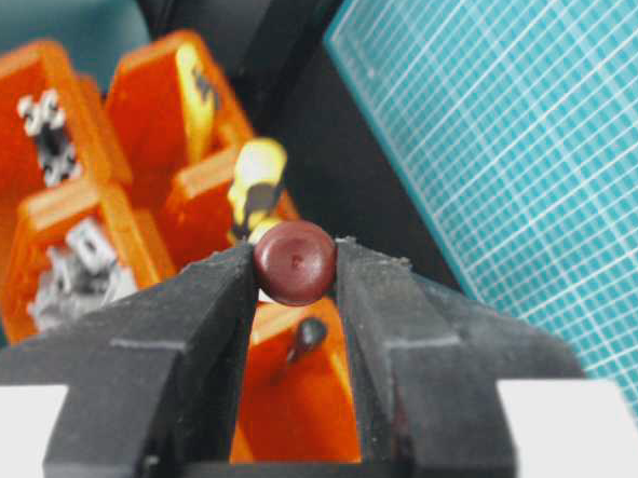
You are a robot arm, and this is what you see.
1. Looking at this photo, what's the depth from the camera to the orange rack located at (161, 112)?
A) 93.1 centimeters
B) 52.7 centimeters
B
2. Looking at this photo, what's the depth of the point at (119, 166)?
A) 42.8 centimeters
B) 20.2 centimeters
A
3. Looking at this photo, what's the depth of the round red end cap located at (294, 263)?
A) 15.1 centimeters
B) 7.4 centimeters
A
